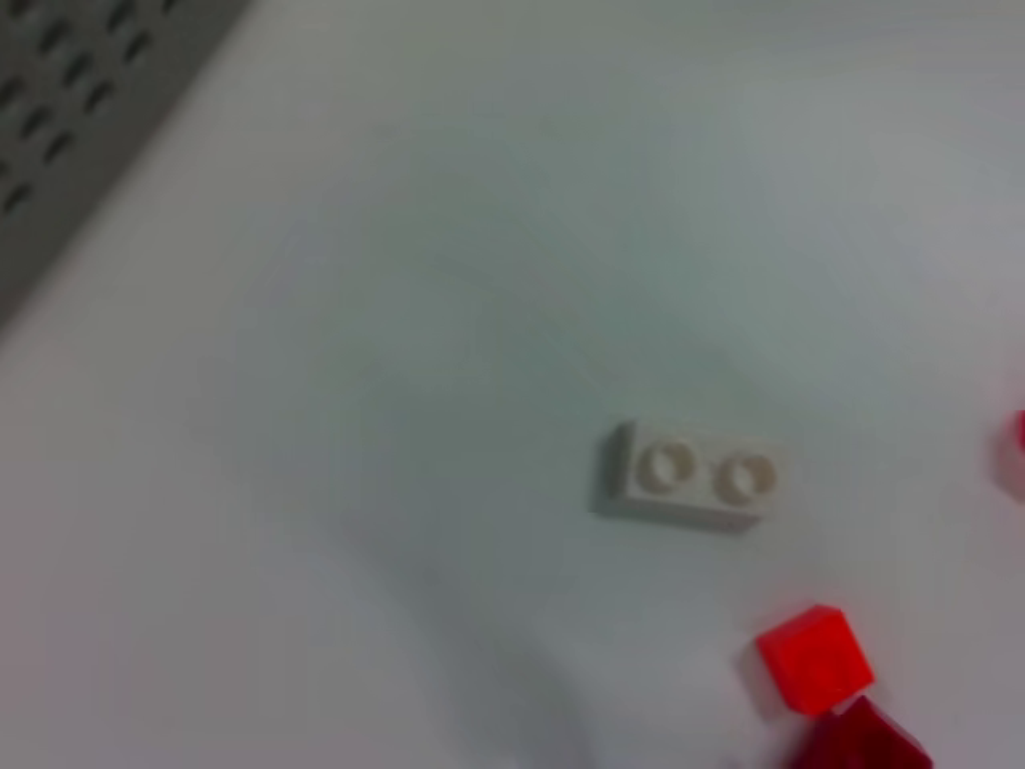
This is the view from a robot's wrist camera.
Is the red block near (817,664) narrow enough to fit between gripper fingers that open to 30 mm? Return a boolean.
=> true
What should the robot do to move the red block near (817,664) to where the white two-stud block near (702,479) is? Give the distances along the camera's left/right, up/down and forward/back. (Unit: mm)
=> left: 22 mm / up: 35 mm / back: 1 mm
